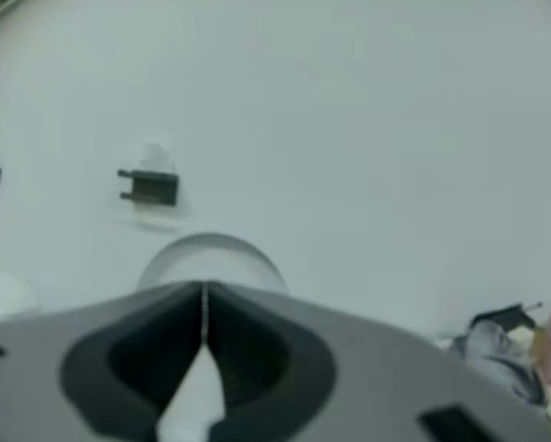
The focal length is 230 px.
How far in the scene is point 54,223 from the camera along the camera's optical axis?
0.64 m

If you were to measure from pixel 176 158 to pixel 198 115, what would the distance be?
157 millimetres

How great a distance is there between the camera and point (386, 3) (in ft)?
1.96

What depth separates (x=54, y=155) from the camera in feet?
2.02

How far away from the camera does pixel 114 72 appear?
0.59m

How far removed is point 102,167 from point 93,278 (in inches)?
16.58

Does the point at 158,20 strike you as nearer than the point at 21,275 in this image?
Yes

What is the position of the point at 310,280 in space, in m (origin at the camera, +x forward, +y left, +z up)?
(0.655, -0.098, -0.164)

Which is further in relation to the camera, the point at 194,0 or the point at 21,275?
the point at 21,275

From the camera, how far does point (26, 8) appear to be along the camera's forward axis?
0.51 meters

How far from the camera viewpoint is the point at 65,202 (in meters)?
0.63

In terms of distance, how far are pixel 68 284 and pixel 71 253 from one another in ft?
0.46

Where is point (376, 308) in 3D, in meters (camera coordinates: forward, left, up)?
(0.663, -0.293, -0.253)

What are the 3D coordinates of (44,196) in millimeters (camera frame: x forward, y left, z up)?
(627, 953, 58)

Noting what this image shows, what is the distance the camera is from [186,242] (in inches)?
18.15

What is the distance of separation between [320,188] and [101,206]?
725mm

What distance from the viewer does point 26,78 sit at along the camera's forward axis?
1.866 ft

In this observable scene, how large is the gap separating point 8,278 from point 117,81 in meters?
0.90

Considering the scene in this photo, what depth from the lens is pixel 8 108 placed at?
58.0 cm

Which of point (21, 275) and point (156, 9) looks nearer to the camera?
point (156, 9)

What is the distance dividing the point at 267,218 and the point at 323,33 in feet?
2.03
